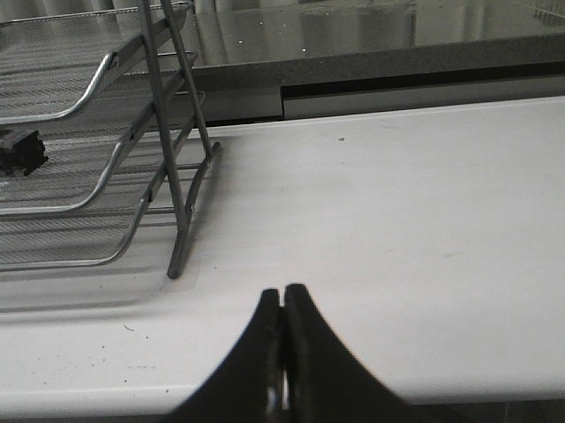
Verify: the spot at <312, 363> has smaller depth from the camera than the spot at <546, 159>.
=> yes
In terms of depth, which comes first from the camera: the spot at <267, 116> or the spot at <246, 166>?
=> the spot at <246, 166>
Given the spot at <69, 393> and the spot at <271, 278>, return the one farther from the camera.
=> the spot at <271, 278>
What's the distance to the spot at <139, 359> from the camera position? Use mm.
=> 318 millimeters
How far is the spot at <246, 166> away from the spot at <267, 116>? Use mm.
=> 155 millimeters
How far apart are the spot at <69, 393> and the spot at <271, 278> in real space, point to point? Use mm.
=> 170 millimeters
